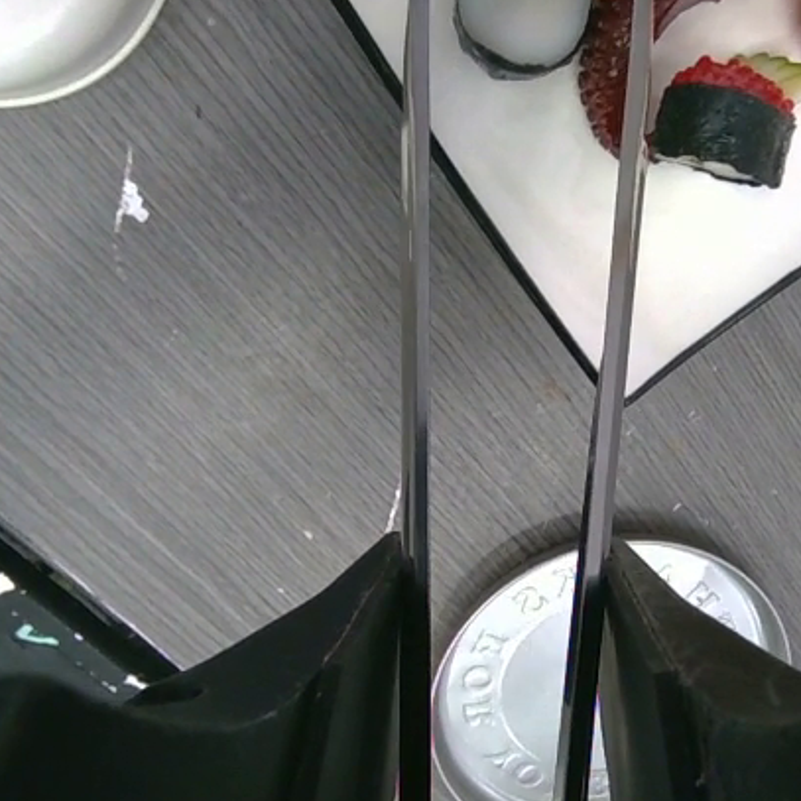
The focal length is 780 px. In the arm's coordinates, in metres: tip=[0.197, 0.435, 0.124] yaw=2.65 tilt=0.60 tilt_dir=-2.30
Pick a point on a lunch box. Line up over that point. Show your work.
Lunch box: pixel (536, 676)
Where the gripper would land: (454, 417)
Offset right in the picture: about 0.029 m
Offset up in the picture: about -0.103 m
Picture right, in the arm's axes = (cos(yaw), sin(yaw)) = (cos(2.65), sin(2.65)) = (-0.882, 0.472)
Picture up, in the arm's axes = (-sin(yaw), cos(yaw)) = (-0.472, -0.882)
Move = offset right * picture right + offset up * picture up = 0.029 * (-0.882, 0.472) + (-0.103) * (-0.472, -0.882) = (0.023, 0.105) m
Target = tip + move = (0.197, 0.435) + (0.023, 0.105) = (0.220, 0.540) m
Length of the move = sqrt(0.023^2 + 0.105^2) = 0.107 m
Already lined up (within 0.02 m)? 0.107 >= 0.02, so no
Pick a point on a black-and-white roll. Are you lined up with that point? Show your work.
Black-and-white roll: pixel (723, 123)
Where the gripper would land: (454, 417)
Offset right in the picture: about 0.061 m
Offset up in the picture: about 0.084 m
Picture right, in the arm's axes = (cos(yaw), sin(yaw)) = (cos(2.65), sin(2.65)) = (-0.882, 0.472)
Picture up, in the arm's axes = (-sin(yaw), cos(yaw)) = (-0.472, -0.882)
Move = offset right * picture right + offset up * picture up = 0.061 * (-0.882, 0.472) + 0.084 * (-0.472, -0.882) = (-0.093, -0.045) m
Target = tip + move = (0.197, 0.435) + (-0.093, -0.045) = (0.104, 0.390) m
Length of the move = sqrt((-0.093)^2 + (-0.045)^2) = 0.103 m
Lined up (within 0.02 m)? 0.103 >= 0.02, so no
